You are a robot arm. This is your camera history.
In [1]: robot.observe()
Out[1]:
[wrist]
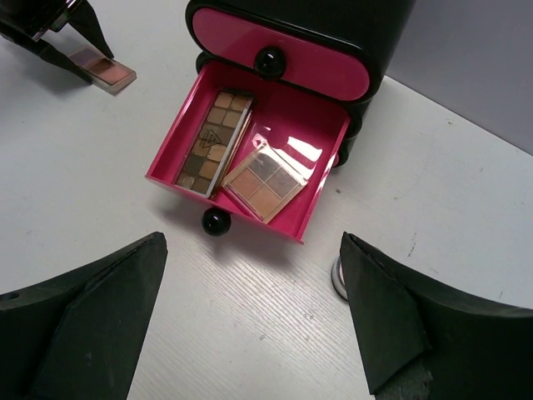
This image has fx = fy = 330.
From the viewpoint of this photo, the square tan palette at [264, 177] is 34.8 cm away.
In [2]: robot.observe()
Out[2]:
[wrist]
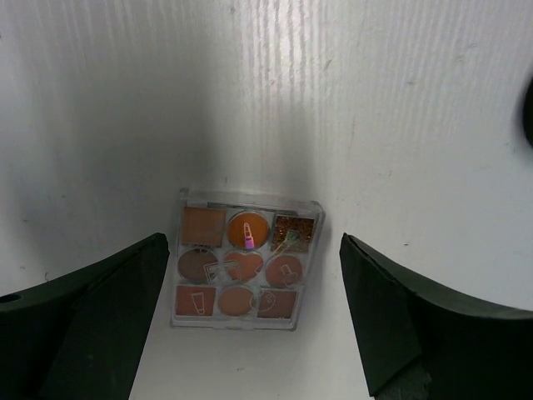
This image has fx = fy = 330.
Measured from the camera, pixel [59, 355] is 7.2 cm away.
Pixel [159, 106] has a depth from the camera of 12.9 cm.
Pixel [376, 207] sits 16.1 cm from the camera.
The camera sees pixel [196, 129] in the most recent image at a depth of 13.4 cm.
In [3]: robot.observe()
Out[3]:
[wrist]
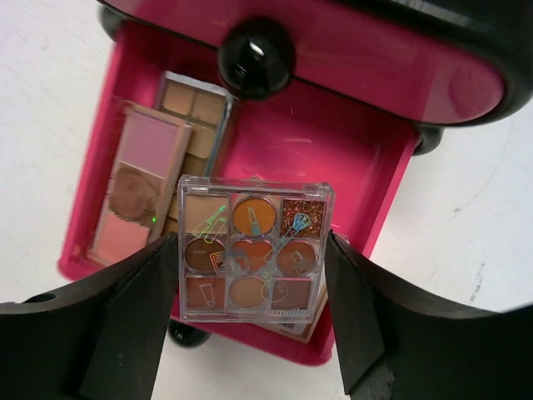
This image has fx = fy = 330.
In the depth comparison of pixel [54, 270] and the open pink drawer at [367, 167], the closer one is the open pink drawer at [367, 167].
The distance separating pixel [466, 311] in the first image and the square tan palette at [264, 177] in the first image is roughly 29.0 cm.
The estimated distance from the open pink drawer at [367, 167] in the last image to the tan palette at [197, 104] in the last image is 11.0 cm.
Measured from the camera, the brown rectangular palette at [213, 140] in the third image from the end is 35.9 cm away.
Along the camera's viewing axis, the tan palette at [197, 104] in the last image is 19.1 cm out.
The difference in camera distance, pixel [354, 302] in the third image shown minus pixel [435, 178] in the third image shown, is -17.8 cm.
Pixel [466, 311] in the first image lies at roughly 6.6 cm from the camera.
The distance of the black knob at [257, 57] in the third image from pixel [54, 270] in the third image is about 25.0 cm.
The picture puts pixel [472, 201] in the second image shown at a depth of 16.8 cm.
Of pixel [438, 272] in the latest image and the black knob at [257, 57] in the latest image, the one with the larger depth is pixel [438, 272] in the latest image.
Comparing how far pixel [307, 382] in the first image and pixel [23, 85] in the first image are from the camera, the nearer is pixel [307, 382] in the first image.
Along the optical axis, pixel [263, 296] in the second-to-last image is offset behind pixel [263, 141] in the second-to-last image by 2.9 cm.
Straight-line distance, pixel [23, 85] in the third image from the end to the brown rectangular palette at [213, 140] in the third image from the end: 34.0 cm.
